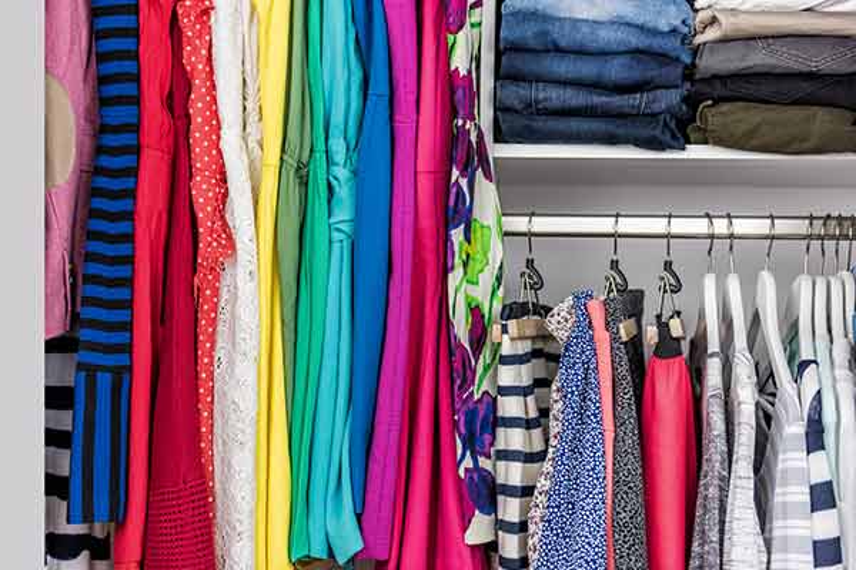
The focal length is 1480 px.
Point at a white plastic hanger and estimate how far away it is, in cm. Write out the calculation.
Pixel: (771, 321)
Edge pixels: (771, 215), (782, 388)
Size in pixels = sqrt((782 - 771)**2 + (388 - 215)**2) = 173 px
Actual size ~ 26.1 cm
Distance from the camera = focal length * actual size / size in pixels = 1480 * 26.1 / 173 = 223.3 cm
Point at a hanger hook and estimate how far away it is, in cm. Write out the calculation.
Pixel: (808, 242)
Edge pixels: (805, 274), (812, 214)
Size in pixels = sqrt((812 - 805)**2 + (274 - 214)**2) = 60 px
Actual size ~ 9.4 cm
Distance from the camera = focal length * actual size / size in pixels = 1480 * 9.4 / 60 = 231.9 cm
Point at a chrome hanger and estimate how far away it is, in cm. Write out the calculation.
Pixel: (615, 265)
Edge pixels: (615, 213), (615, 294)
Size in pixels = 294 - 213 = 81 px
Actual size ~ 12.6 cm
Distance from the camera = focal length * actual size / size in pixels = 1480 * 12.6 / 81 = 230.2 cm
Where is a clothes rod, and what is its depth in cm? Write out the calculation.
Pixel: (676, 225)
Edge pixels: (502, 225), (853, 228)
Size in pixels = sqrt((853 - 502)**2 + (228 - 225)**2) = 351 px
Actual size ~ 55.2 cm
Distance from the camera = focal length * actual size / size in pixels = 1480 * 55.2 / 351 = 232.8 cm
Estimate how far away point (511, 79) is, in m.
2.296
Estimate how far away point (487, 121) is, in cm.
229.4
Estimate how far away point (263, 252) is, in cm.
221.8
